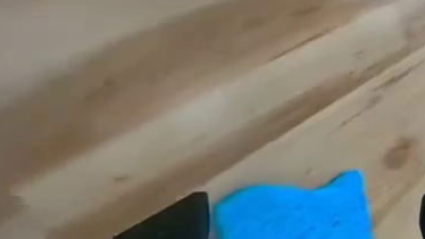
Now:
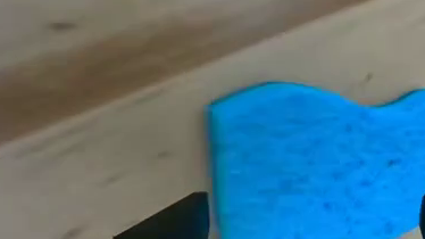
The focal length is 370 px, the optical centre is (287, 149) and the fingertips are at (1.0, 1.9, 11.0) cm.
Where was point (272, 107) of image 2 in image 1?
[249, 202]
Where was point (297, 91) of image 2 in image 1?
[263, 189]
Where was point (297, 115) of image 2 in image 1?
[266, 203]
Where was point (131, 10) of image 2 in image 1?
[159, 162]
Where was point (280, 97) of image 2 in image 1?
[253, 194]
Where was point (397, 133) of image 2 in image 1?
[333, 204]
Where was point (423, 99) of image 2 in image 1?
[346, 178]
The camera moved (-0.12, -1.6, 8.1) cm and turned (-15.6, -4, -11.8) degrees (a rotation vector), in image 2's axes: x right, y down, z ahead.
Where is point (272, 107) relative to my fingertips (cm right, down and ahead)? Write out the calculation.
Match in image 1: (249, 202)
Lens distortion: small
Corrected for the turn = (249, 202) rotated by (15.6, 4, 11.8) degrees = (275, 95)
Shift in y = 95 − 107 = -12 px
Pixels from centre = 95 − 149 = -54 px
Depth = (focal length × move down − pixels from centre × move ahead) ÷ shift = (370 × (-1.6) − (-54) × 8.1) ÷ (-12) = (-592 − (-437.4)) ÷ (-12) = -154.6 ÷ (-12) = 12.9 cm
Right of the camera = (x − centre x) × depth ÷ focal length = (272 − 287) × 12.9 ÷ 370 = -0.5 cm
Down from the camera = (y − centre y) × depth ÷ focal length = (107 − 149) × 12.9 ÷ 370 = -1.5 cm
From the fingertips = (right, down, depth) − fingertips = (-0.5, -1.5, 12.9) − (1.0, 1.9, 11.0) = (-1.5, -3.4, 1.9) cm
Between the fingers? no
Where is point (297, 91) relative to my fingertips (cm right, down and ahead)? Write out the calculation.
Match in image 1: (263, 189)
Lens distortion: small
Corrected for the turn = (263, 189) rotated by (15.6, 4, 11.8) degrees = (291, 85)
Shift in x = 291 − 297 = -6 px, too small to triangulate
Estimated depth ≈ 13.4 cm
Right of the camera = (x − centre x) × depth ÷ focal length = (297 − 287) × 13.4 ÷ 370 = 0.4 cm
Down from the camera = (y − centre y) × depth ÷ focal length = (91 − 149) × 13.4 ÷ 370 = -2.1 cm
From the fingertips = (right, down, depth) − fingertips = (0.4, -2.1, 13.4) − (1.0, 1.9, 11.0) = (-0.6, -4.0, 2.4) cm
Between the fingers? no
